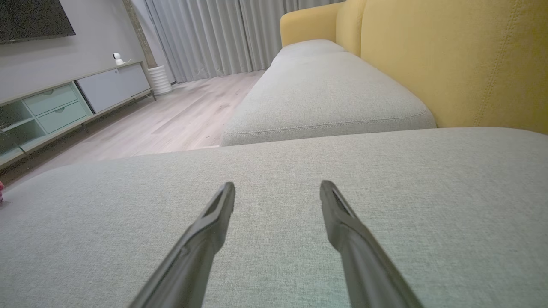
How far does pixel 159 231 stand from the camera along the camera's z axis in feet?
0.732

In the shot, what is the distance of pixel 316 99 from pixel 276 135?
0.160 metres

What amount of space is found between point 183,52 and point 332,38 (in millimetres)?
2451

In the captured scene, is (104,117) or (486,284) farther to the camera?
(104,117)

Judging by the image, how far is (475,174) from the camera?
22.6cm

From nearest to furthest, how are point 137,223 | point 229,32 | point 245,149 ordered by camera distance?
point 137,223, point 245,149, point 229,32

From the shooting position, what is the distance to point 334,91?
60.0 cm

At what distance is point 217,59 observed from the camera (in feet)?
11.261

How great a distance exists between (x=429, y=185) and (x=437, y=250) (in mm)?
85

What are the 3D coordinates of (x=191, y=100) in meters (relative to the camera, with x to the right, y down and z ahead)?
(-0.958, -0.822, 2.429)

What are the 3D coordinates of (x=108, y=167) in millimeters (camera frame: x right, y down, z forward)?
(-320, -7, 401)

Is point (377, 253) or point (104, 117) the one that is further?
point (104, 117)

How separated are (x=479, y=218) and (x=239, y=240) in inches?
8.50

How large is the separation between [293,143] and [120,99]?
261.6cm

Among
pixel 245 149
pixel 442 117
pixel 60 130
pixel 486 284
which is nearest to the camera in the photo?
pixel 486 284

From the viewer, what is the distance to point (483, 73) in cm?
38.4

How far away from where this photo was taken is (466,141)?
29.0 cm

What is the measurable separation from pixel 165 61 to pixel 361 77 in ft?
12.524

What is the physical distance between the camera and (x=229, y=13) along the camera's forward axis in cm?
305.7

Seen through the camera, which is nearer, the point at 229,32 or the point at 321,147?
the point at 321,147

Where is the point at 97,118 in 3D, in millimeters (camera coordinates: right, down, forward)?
(-1987, -594, 2315)

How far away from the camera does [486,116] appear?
405mm

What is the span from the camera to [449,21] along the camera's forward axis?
0.449m
